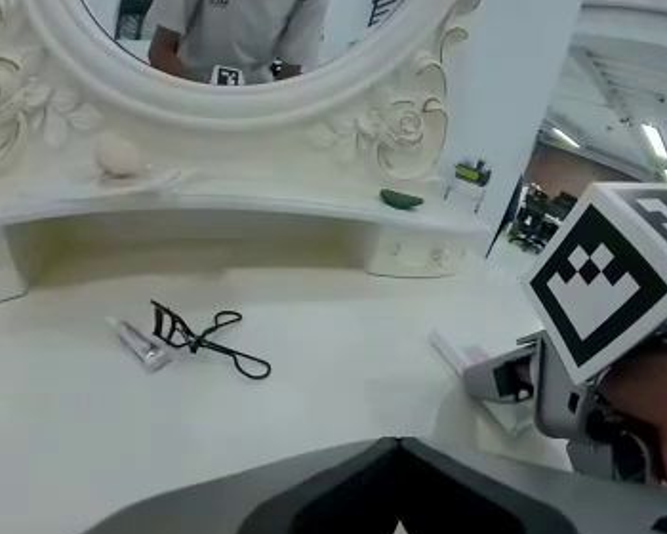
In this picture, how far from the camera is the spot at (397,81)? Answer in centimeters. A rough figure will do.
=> 35 centimeters
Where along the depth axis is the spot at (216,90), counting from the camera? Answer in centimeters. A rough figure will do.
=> 29 centimeters
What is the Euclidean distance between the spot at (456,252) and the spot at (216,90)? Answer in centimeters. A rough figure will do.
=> 36 centimeters
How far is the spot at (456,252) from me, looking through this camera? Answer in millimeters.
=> 388 millimeters
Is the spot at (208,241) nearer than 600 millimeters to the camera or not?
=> Yes
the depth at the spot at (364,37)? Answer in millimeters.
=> 329 millimeters
